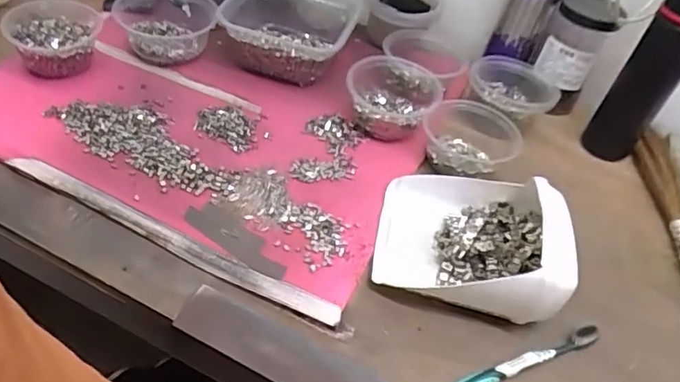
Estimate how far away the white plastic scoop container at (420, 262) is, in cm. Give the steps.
Edges: (374, 248), (577, 250)
Actual size ≈ 20.3 cm
Size in the image = √((577 - 374)² + (250 - 248)²) = 203 px
Focal length ≈ 560 px
Distance = focal length · actual size / size in the image = 560 · 20.3 / 203 = 56.0 cm
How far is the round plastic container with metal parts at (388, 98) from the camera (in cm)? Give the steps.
Edges: (347, 89), (443, 89)
Actual size ≈ 12.3 cm
Size in the image = 443 - 347 = 96 px
Distance = focal length · actual size / size in the image = 560 · 12.3 / 96 = 71.8 cm
